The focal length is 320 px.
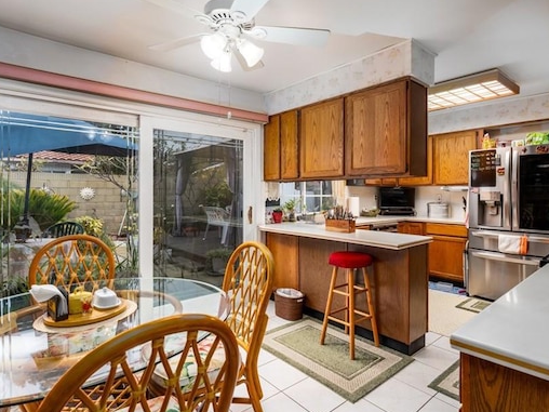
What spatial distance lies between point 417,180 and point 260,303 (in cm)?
399

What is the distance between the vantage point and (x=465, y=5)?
190 cm

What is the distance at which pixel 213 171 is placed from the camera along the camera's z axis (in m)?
3.58

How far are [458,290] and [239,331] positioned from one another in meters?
3.35

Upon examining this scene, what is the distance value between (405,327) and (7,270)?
9.89ft

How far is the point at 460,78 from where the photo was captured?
3048 mm

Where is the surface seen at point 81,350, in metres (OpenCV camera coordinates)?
(-0.74, 0.56, 1.31)

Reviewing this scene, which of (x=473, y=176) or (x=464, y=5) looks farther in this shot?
(x=473, y=176)

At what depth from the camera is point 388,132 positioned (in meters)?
2.66

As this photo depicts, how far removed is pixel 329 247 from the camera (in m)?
3.11

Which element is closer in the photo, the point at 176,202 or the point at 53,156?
the point at 53,156

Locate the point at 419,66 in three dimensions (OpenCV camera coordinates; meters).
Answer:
(1.17, -1.12, 2.49)

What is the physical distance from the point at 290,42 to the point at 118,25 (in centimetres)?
127

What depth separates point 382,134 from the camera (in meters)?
2.71

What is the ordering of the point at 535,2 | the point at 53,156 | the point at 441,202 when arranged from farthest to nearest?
the point at 441,202
the point at 53,156
the point at 535,2

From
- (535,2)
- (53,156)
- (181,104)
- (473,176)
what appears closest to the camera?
(535,2)

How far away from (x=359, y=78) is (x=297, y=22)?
0.90 metres

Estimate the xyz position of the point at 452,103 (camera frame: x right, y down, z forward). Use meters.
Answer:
(2.16, -1.25, 3.77)

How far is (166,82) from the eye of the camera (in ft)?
10.2

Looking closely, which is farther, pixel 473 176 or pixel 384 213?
pixel 384 213

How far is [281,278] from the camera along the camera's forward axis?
3631 mm

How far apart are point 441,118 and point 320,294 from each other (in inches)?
126

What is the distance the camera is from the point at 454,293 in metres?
3.97
